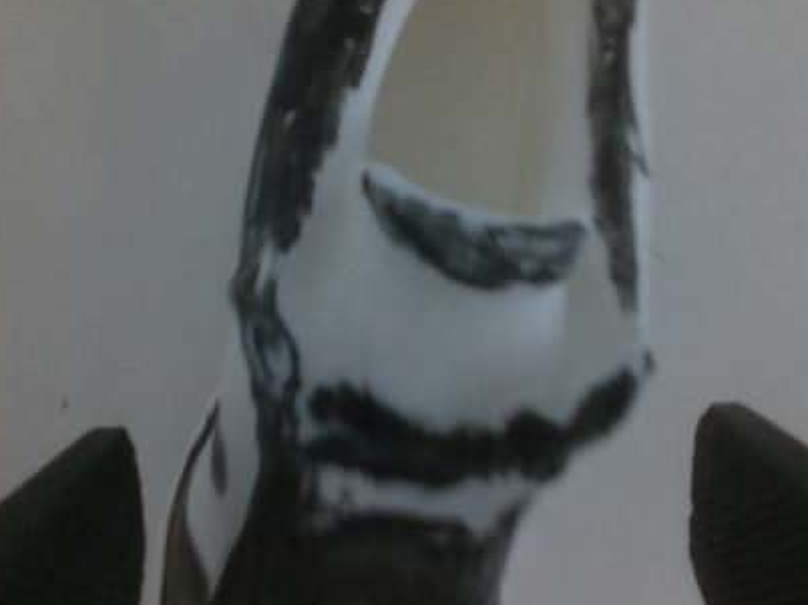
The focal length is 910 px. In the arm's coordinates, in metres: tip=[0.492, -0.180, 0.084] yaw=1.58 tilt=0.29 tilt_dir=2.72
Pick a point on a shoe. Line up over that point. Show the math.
Shoe: at (433, 296)
Spot straight below the gripper: (421, 492)
Error right in the picture ≈ 0.003 m
Error up in the picture ≈ 0.025 m
Picture right, in the arm's axes = (cos(yaw), sin(yaw)) = (cos(1.58), sin(1.58)) = (-0.009, 1.000)
Picture up, in the arm's axes = (-sin(yaw), cos(yaw)) = (-1.000, -0.009)
Move = error right · picture right + error up · picture up = 0.003 · (-0.009, 1.000) + 0.025 · (-1.000, -0.009) = (-0.025, 0.003) m
Target = tip + move = (0.492, -0.180) + (-0.025, 0.003) = (0.467, -0.177) m
Length of the move = √((-0.025)² + 0.003²) = 0.025 m
Already lined up (within 0.02 m)? 0.025 ≥ 0.02, so no
